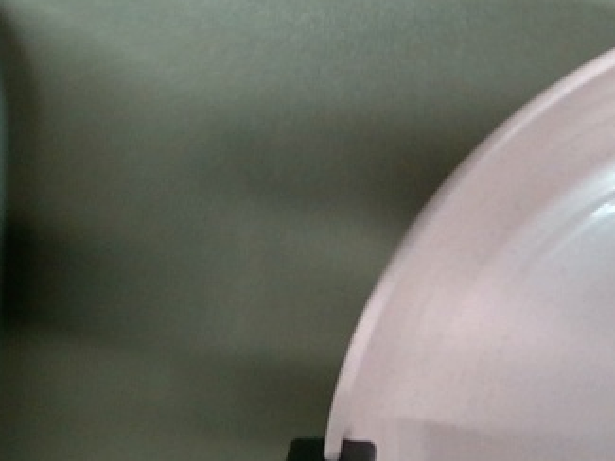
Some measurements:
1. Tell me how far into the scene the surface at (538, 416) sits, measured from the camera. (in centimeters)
17.7
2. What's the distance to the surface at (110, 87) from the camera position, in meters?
0.230
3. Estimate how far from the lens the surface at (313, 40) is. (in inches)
8.6
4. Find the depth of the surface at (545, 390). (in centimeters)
17.6
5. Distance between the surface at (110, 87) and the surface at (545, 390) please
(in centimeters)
15.4
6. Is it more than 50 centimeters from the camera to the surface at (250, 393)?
No
